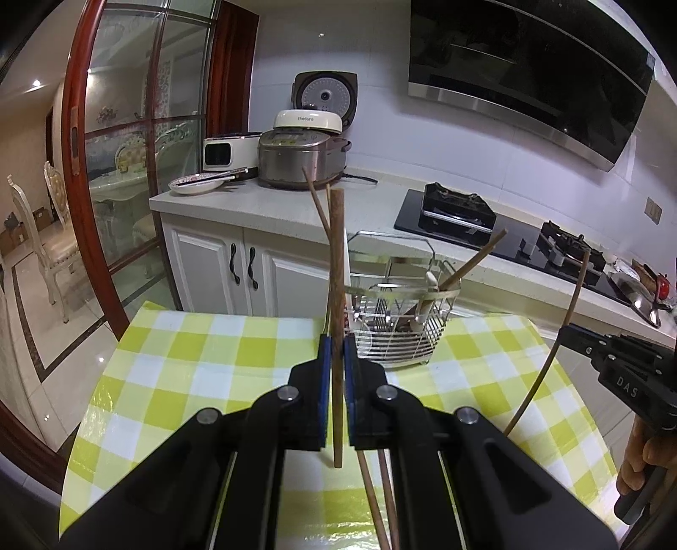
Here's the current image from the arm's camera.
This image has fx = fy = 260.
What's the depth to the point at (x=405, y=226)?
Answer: 21.9 inches
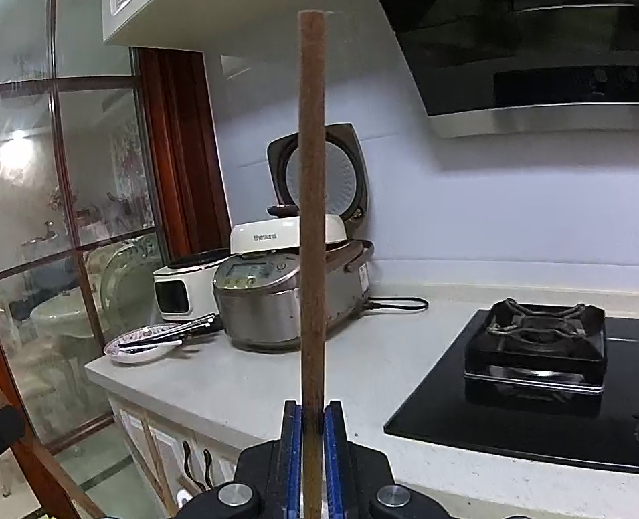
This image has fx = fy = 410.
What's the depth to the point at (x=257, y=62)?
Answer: 43.4 inches
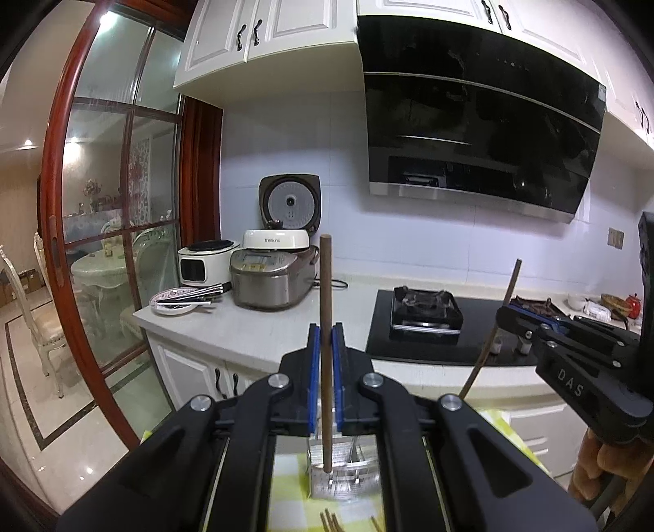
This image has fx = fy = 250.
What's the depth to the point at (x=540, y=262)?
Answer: 32.6 inches
